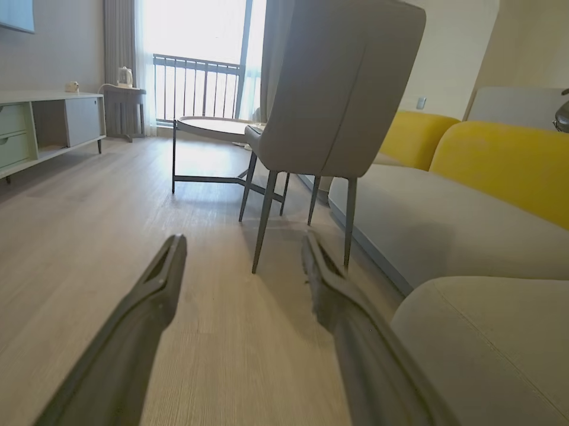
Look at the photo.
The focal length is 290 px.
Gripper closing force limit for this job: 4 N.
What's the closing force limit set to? 4 N
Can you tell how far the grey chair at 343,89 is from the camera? 2.8 feet
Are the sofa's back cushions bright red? No, they're yellow.
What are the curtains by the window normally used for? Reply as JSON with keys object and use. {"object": "curtains", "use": "blocking light and giving privacy"}
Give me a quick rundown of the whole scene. It's a living room with a pale wood-look floor, seen from low down between two gripper fingers. A chair stands in front of a low table, with a sofa on the right and a TV-style cabinet on the left. At the back, a bright window with curtains looks onto a railing.
